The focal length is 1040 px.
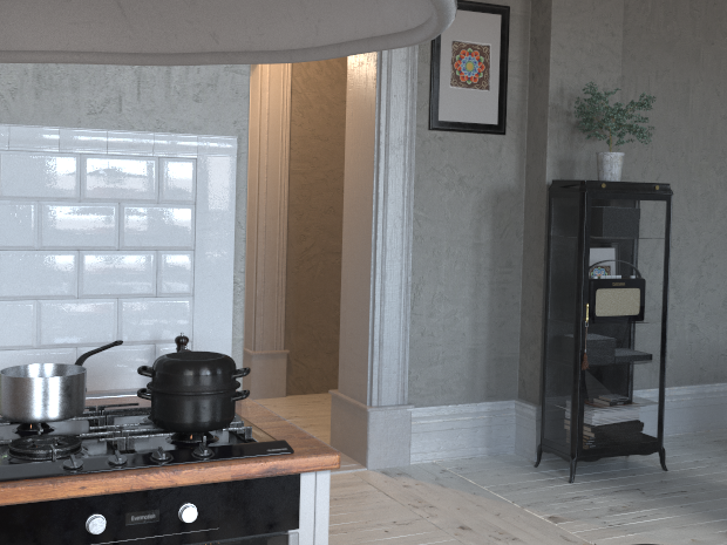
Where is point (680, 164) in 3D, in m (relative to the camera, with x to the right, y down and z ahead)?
(1.85, -0.63, 5.93)

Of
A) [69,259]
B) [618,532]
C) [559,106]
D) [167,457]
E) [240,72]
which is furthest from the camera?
[559,106]

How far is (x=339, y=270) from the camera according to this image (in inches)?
278

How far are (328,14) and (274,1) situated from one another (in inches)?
1.4

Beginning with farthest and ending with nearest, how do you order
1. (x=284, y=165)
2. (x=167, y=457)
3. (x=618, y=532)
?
(x=284, y=165)
(x=618, y=532)
(x=167, y=457)

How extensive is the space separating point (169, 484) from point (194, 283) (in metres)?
0.83

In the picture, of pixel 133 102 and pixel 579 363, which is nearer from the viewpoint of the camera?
pixel 133 102

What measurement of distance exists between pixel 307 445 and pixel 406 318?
10.1 feet

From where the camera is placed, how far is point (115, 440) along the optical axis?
2.09 m

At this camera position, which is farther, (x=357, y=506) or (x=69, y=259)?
(x=357, y=506)

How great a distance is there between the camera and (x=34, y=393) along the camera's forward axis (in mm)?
2194

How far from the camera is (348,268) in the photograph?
17.8 feet

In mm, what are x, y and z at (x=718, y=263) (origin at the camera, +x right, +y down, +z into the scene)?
(2128, -54, 6109)

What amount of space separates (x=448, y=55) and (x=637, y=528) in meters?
2.46

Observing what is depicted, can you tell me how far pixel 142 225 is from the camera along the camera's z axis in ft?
8.73

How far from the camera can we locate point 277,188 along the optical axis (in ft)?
22.4

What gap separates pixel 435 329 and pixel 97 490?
3507mm

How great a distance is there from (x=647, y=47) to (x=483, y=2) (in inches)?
43.6

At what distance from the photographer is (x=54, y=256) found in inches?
102

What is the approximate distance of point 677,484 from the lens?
501 cm

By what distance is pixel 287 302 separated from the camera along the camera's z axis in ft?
22.7

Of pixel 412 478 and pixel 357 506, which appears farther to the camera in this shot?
pixel 412 478

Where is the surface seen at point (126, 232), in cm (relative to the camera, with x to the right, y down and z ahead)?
(-59, -10, 265)
